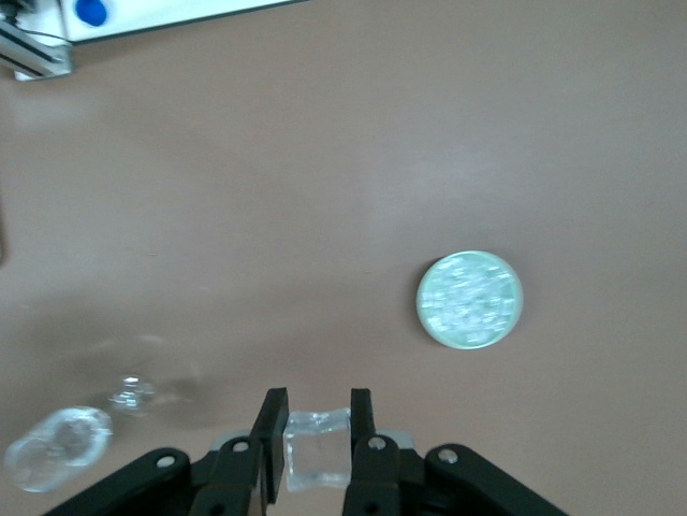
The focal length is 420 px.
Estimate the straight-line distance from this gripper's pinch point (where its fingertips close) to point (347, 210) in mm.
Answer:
467

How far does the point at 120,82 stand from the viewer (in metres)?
0.615

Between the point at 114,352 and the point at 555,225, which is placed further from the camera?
the point at 114,352

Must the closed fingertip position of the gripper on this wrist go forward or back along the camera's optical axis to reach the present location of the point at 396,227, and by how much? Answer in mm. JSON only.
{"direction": "forward", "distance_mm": 446}

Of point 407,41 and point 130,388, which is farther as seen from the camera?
point 130,388

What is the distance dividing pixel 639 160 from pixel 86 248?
0.829m

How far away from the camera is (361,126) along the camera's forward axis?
601 millimetres

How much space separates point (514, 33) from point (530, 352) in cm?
45.7

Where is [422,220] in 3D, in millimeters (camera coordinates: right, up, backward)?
(111, 57, -607)

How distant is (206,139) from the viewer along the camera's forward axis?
24.20 inches

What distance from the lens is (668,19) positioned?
56.8cm

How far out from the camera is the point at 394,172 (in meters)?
0.604

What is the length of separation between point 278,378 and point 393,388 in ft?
0.577

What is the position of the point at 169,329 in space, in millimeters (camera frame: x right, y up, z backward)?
(-274, -108, -641)

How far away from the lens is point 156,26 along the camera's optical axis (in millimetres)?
603

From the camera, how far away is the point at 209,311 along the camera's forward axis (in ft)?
2.083

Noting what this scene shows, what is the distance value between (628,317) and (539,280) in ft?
0.464

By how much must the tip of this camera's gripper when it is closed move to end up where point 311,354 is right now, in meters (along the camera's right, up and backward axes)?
(-0.041, -0.084, -0.467)

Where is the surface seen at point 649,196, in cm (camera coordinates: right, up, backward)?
(43.4, 9.1, -58.7)

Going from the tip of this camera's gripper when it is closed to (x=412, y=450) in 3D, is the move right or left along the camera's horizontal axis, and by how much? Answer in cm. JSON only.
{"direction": "right", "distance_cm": 3.0}

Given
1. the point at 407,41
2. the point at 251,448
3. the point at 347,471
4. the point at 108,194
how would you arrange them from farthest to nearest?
the point at 108,194, the point at 407,41, the point at 347,471, the point at 251,448

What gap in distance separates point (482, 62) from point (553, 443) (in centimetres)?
57.0

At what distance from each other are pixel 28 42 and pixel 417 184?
56.7 centimetres

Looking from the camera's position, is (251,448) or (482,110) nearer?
(251,448)

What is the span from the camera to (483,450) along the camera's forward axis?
62.8 cm

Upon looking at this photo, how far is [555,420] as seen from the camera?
619mm

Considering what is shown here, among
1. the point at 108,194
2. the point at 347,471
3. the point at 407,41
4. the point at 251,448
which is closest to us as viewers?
the point at 251,448
